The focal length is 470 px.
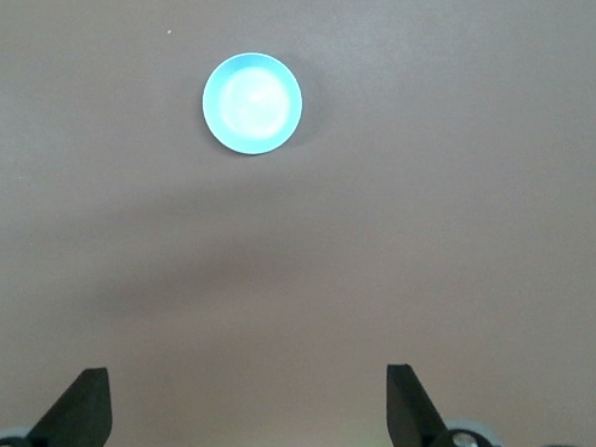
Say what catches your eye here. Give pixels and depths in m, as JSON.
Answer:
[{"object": "blue bowl", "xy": [251, 105], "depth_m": 0.594}]

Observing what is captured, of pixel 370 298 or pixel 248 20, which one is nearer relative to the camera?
pixel 248 20

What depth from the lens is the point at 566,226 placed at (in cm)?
65.1

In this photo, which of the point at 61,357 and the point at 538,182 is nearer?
the point at 538,182

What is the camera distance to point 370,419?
0.71m

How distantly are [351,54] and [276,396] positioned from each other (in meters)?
0.49

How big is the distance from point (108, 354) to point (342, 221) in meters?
0.39

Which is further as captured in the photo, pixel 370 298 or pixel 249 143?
pixel 370 298

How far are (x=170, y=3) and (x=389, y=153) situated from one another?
338 millimetres

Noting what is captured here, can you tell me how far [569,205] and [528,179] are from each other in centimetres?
7.0

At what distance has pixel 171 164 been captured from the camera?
2.021 feet

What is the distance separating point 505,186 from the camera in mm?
635

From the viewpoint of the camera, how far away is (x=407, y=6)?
1.893ft

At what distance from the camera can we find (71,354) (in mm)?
678

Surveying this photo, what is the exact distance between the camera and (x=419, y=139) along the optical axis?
61.7 centimetres

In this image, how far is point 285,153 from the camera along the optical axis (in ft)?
2.02

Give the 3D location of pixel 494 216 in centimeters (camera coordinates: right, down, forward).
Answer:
(26.6, -1.0, 64.5)

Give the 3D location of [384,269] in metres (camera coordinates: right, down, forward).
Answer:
(0.119, 0.062, 0.659)
